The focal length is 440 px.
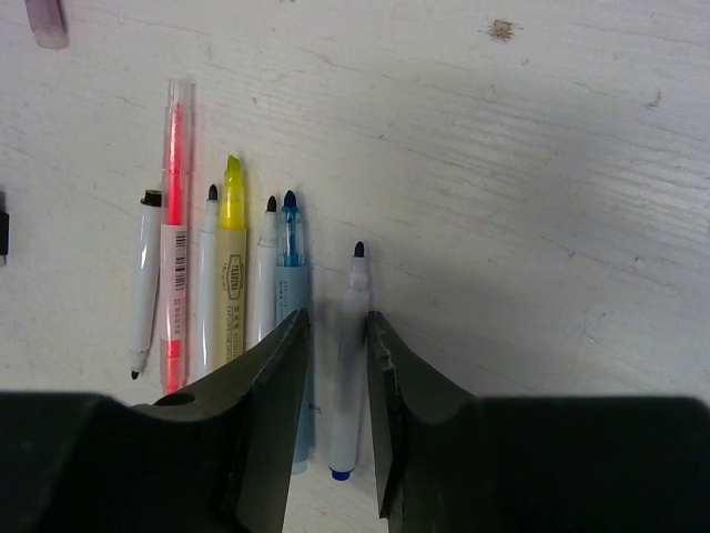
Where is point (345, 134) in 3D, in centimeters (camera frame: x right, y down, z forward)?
(-0.3, -4.6, 14.3)

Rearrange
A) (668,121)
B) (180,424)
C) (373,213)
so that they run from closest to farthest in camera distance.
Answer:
(180,424), (668,121), (373,213)

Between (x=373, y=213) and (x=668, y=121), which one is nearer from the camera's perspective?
(x=668, y=121)

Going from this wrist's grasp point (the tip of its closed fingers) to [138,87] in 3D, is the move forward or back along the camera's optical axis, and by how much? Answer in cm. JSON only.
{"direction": "forward", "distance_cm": 2.5}

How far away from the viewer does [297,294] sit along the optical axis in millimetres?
153

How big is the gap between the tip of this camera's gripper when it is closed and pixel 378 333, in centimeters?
3.1

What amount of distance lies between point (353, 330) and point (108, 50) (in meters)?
0.154

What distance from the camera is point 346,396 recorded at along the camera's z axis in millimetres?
157

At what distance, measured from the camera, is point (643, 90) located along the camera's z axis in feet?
0.361

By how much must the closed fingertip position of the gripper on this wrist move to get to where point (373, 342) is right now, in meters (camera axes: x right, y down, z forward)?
(0.011, 0.003, -0.028)

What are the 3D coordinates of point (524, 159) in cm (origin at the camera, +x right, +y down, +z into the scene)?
(4.8, -3.2, 12.3)

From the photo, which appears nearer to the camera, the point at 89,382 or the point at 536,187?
the point at 536,187

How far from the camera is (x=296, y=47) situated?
0.145m

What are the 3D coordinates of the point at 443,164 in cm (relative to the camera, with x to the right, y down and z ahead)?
(2.7, -3.3, 13.3)

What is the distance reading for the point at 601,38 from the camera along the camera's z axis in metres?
0.111

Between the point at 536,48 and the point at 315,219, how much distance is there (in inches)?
3.31

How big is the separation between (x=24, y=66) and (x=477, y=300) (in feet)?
0.744

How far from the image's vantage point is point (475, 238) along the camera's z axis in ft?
0.435

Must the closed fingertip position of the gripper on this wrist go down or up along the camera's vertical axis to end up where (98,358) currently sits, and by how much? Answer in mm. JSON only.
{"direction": "down", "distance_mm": 26}

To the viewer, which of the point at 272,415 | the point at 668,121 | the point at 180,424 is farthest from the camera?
the point at 668,121

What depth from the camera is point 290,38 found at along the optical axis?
5.72 inches

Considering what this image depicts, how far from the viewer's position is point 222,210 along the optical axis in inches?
6.22

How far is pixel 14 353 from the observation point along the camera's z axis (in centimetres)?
24.3

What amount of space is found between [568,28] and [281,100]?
0.090 m

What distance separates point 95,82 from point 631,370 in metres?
0.227

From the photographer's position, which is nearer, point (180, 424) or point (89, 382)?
point (180, 424)

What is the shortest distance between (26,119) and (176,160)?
0.102 metres
